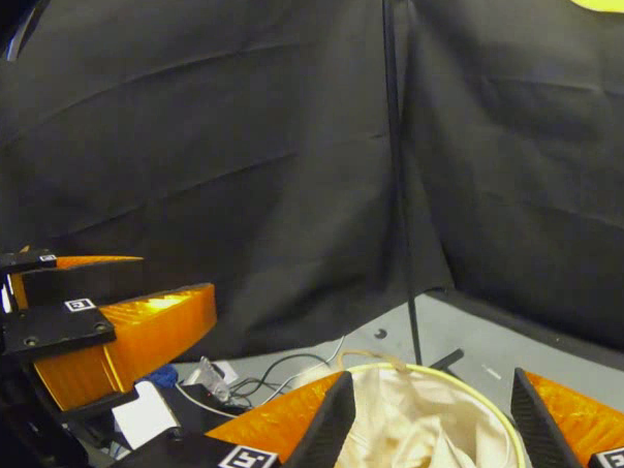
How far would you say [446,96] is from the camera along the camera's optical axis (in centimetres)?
84.4

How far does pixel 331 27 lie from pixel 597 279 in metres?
1.152

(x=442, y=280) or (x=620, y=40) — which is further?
(x=442, y=280)

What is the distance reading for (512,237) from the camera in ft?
2.796

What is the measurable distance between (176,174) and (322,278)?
60.0 centimetres

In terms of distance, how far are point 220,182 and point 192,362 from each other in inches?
27.05

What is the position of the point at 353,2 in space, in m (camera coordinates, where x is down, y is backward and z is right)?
(-0.774, -0.764, 0.040)

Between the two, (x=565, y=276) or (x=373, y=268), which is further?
(x=373, y=268)

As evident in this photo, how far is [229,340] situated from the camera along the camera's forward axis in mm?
1075

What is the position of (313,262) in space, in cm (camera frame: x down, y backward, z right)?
(10.6, -108.3, 0.3)

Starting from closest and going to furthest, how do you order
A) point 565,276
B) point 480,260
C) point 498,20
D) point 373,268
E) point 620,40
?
point 620,40 → point 498,20 → point 565,276 → point 480,260 → point 373,268

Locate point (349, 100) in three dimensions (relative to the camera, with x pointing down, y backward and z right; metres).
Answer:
(-0.445, -0.908, 0.085)

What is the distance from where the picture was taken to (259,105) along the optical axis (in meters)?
0.823

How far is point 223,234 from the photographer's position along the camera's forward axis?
3.062 feet

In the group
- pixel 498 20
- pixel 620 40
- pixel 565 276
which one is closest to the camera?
pixel 620 40

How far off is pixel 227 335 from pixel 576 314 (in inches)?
45.63

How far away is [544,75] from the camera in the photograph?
0.599 metres

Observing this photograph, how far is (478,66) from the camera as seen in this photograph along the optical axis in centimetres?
73.0

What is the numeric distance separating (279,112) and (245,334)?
792 millimetres

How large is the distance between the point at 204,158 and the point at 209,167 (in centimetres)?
3.2

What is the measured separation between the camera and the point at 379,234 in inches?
44.76

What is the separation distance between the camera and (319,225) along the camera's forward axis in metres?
1.044

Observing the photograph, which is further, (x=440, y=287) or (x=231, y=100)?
(x=440, y=287)
